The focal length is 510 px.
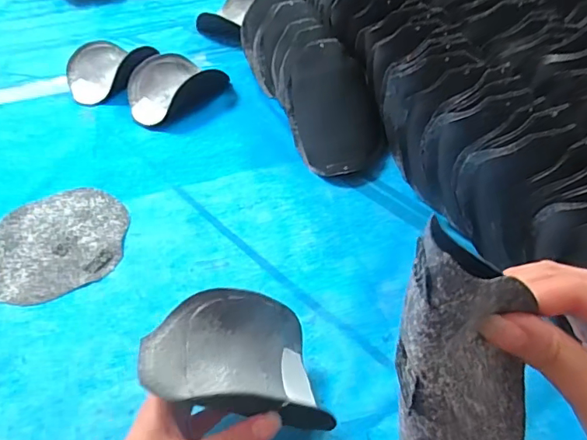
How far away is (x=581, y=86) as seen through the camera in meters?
0.429

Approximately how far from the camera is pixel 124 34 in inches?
33.25

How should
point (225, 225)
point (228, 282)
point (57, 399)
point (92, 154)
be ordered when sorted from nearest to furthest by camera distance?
point (57, 399) → point (228, 282) → point (225, 225) → point (92, 154)

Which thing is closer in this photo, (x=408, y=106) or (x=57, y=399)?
(x=57, y=399)

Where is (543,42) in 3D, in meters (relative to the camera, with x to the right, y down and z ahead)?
(0.240, -0.171, 0.483)

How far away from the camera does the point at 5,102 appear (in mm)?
716

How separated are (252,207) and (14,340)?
0.814 feet

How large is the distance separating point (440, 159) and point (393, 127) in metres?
0.080

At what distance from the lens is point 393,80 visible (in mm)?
509

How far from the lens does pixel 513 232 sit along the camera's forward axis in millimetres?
413

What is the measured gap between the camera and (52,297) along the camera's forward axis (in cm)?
47.8

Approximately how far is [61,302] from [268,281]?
191 millimetres

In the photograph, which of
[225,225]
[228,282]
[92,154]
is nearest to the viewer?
[228,282]

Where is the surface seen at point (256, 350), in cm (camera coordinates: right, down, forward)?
(-2.6, 9.3, 36.6)

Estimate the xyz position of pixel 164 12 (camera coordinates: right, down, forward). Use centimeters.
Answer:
(-22.7, -36.5, 90.3)

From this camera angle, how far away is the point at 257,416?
29.7cm

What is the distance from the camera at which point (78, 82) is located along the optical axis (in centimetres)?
71.1

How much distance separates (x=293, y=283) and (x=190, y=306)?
13.8 centimetres

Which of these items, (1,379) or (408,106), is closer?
(1,379)

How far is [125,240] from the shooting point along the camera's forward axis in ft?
1.693

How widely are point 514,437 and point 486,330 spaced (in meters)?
0.063

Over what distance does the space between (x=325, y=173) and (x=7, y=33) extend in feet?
2.109

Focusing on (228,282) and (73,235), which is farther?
(73,235)
